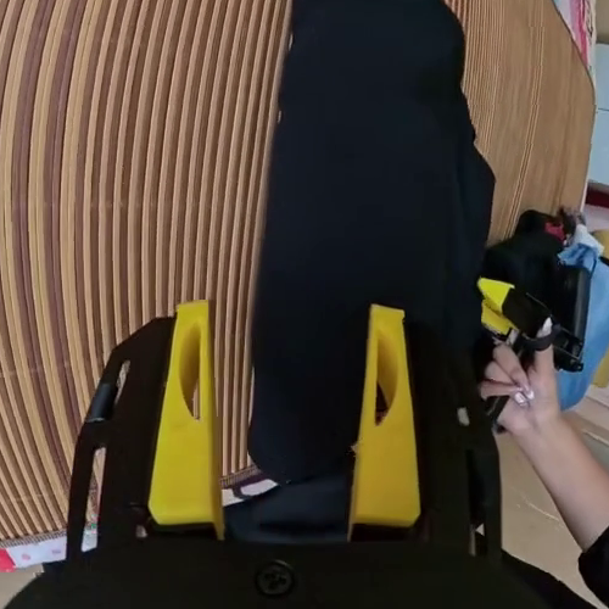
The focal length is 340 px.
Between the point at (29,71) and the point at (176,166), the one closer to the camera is the point at (29,71).
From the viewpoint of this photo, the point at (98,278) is sixteen centimetres away.
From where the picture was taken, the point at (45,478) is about sixteen centimetres away.
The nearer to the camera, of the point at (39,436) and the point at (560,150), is the point at (39,436).
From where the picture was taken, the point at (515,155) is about forty-four centimetres away.
